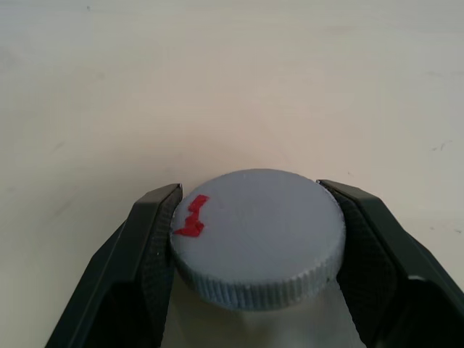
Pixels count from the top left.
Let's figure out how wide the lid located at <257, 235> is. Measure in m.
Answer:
0.045 meters
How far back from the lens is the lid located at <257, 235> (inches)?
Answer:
2.9 inches
